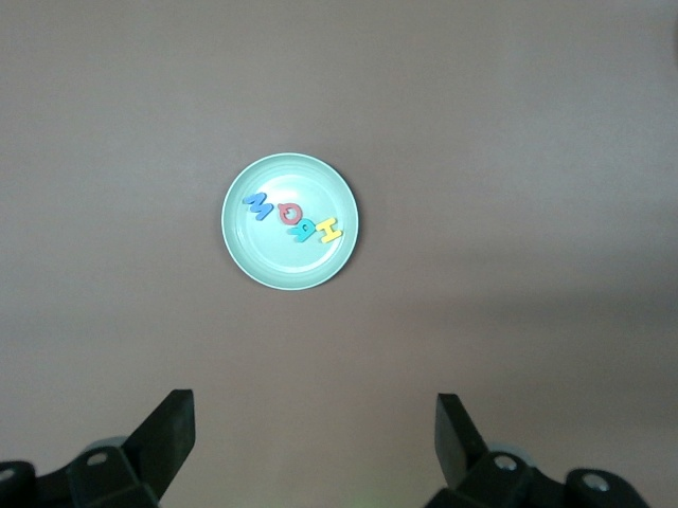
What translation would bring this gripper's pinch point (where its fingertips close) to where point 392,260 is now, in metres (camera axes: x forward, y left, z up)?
(0.462, -0.087, 0.059)

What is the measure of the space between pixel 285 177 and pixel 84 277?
0.354 meters

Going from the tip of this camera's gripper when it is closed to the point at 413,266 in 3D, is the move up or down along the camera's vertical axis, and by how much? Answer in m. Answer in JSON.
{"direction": "up", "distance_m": 0.051}

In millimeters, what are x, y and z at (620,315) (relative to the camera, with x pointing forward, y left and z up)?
(635, -433, -90)

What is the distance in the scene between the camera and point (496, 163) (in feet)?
1.985

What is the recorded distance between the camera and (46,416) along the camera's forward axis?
2.192ft

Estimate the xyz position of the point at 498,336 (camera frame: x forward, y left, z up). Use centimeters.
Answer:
(64.0, -24.4, -12.1)

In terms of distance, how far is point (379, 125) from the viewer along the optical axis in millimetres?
600

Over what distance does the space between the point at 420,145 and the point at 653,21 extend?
36.5 cm

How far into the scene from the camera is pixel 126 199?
62.0cm

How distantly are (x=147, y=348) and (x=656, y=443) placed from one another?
2.740 feet

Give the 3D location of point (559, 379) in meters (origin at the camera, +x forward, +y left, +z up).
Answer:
(0.649, -0.346, -0.193)

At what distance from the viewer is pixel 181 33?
58.7 centimetres

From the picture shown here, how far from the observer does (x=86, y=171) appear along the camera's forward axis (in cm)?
61.5

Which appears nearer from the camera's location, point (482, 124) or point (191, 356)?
point (482, 124)

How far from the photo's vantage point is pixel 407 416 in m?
0.660

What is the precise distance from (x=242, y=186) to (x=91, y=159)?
23.4cm

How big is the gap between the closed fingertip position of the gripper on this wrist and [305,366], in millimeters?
502

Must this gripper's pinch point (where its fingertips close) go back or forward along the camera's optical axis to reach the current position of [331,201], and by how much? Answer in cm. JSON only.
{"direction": "forward", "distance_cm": 44.7}

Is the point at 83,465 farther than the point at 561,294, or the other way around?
the point at 561,294

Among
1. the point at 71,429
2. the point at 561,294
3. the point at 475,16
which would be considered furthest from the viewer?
the point at 71,429

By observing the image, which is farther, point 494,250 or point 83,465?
point 494,250

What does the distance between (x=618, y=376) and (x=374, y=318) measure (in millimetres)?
401

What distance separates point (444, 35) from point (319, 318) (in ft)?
1.488

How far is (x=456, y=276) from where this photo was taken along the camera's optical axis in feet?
2.061

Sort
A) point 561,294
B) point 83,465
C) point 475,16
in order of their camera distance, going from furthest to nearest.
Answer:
1. point 561,294
2. point 475,16
3. point 83,465

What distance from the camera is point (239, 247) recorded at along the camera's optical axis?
0.613 metres
